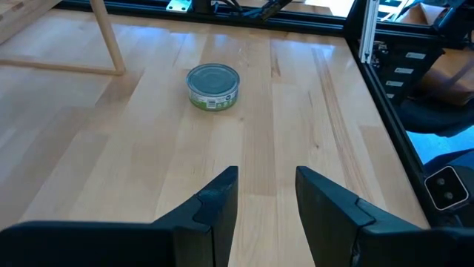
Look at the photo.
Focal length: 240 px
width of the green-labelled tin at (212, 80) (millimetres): 75
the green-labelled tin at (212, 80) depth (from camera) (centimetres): 38.0
